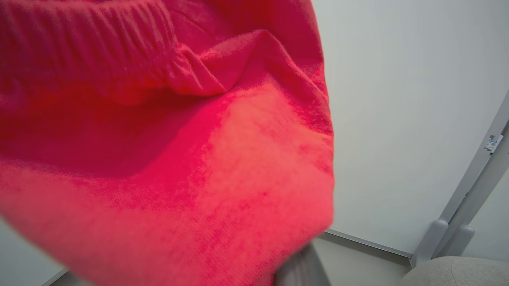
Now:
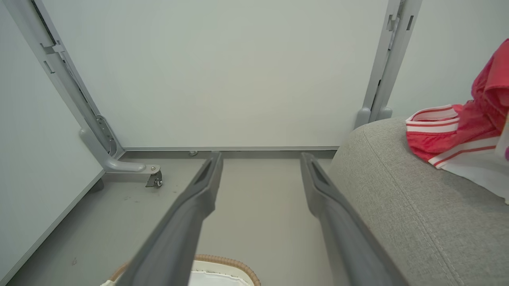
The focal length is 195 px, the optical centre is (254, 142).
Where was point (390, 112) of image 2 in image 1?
[472, 232]
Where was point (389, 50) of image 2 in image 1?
[483, 167]
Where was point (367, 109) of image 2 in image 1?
[444, 222]
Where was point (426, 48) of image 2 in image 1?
out of view
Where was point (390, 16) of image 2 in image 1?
[491, 134]
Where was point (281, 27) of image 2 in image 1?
[365, 119]
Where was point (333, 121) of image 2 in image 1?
[400, 222]
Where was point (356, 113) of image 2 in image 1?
[431, 222]
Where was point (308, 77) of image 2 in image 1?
[382, 171]
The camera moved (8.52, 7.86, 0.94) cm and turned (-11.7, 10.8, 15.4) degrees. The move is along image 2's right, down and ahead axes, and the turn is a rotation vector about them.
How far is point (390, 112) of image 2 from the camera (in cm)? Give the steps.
Match in image 1: (472, 232)
Lens distortion: too large to triangulate
Estimated depth ≈ 62.6 cm
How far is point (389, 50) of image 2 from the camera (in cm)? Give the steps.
Match in image 1: (483, 167)
Lens distortion: too large to triangulate
Estimated depth ≈ 53.8 cm
